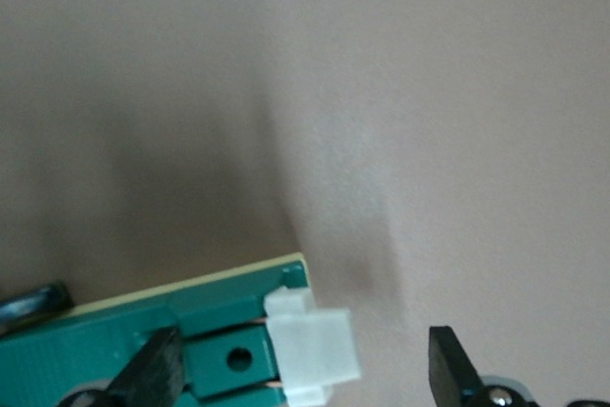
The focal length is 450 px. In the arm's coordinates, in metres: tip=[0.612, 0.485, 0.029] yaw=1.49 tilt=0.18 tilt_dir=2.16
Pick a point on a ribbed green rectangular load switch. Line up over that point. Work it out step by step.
Ribbed green rectangular load switch: pixel (35, 364)
Where the gripper would land: (304, 347)
Gap right in the image ≈ -0.098 m
Gap up in the image ≈ -0.005 m
Image right, in the arm's axes = (cos(yaw), sin(yaw)) = (cos(1.49), sin(1.49)) = (0.081, 0.997)
Image up, in the arm's axes = (-sin(yaw), cos(yaw)) = (-0.997, 0.081)
Move = gap right * image right + gap up * image up = -0.098 * (0.081, 0.997) + (-0.005) * (-0.997, 0.081) = (-0.003, -0.098) m
New position = tip + move = (0.612, 0.485) + (-0.003, -0.098) = (0.609, 0.387) m
Length of the move = sqrt((-0.003)^2 + (-0.098)^2) = 0.098 m
Lined up already (within 0.02 m)? 0.098 >= 0.02, so no
